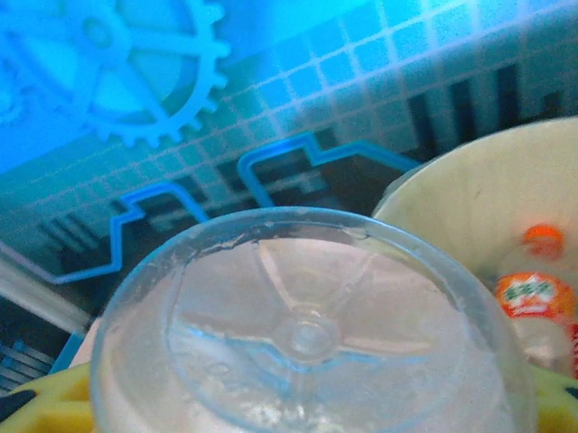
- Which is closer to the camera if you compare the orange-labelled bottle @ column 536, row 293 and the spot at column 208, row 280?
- the spot at column 208, row 280
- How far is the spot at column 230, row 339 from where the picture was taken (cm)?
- about 6.7 centimeters
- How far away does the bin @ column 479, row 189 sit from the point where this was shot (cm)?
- about 31.1 centimeters
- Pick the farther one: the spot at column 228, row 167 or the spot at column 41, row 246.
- the spot at column 41, row 246
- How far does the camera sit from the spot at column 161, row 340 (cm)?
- about 6.4 centimeters
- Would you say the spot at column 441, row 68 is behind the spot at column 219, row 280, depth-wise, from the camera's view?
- yes
